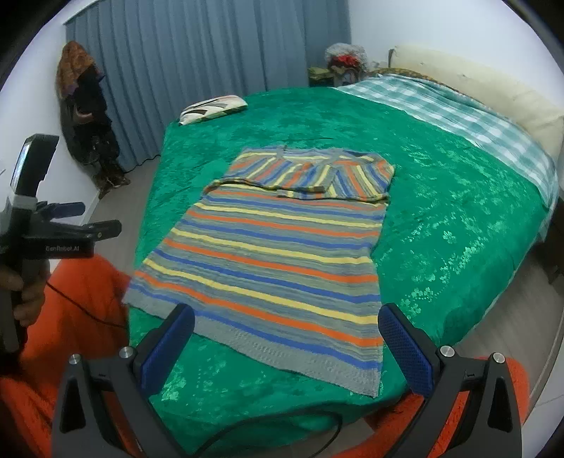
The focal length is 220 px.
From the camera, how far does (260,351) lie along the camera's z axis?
7.92 inches

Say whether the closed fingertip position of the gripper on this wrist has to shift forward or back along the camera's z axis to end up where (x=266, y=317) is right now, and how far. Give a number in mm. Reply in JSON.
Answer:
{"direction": "forward", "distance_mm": 99}

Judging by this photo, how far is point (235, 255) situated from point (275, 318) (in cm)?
10.9

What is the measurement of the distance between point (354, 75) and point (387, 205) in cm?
249.3

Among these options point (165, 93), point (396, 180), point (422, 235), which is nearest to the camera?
point (422, 235)

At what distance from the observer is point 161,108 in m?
1.705

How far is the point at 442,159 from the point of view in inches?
18.71

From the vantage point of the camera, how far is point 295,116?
0.762 metres

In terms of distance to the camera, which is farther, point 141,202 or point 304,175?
point 141,202

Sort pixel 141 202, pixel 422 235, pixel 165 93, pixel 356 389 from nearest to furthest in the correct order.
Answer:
pixel 356 389, pixel 422 235, pixel 141 202, pixel 165 93

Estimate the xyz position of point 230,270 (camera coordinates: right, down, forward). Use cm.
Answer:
(-6.9, 4.2, 27.7)

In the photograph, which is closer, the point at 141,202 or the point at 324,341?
the point at 324,341

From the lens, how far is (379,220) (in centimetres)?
31.9

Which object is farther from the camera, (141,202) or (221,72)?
(221,72)

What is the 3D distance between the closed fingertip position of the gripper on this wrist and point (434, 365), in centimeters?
9.3

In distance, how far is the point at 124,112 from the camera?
1.557 metres

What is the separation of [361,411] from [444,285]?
0.188 meters

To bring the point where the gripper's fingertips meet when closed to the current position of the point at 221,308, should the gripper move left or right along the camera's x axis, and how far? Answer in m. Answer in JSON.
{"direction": "left", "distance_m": 0.074}

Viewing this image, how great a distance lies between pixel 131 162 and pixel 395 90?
2.618 m

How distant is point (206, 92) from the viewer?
176.7cm

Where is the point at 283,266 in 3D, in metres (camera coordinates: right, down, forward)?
(0.000, 0.035, 0.276)

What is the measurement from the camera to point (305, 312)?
22.9 cm

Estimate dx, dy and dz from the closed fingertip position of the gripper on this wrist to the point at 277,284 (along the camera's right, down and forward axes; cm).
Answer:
(-0.7, 1.9, 12.8)

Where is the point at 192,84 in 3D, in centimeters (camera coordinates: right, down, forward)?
(-92.8, -157.9, 167.1)

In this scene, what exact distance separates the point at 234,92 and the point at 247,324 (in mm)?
2357

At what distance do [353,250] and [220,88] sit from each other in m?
2.295

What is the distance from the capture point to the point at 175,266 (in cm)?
28.7
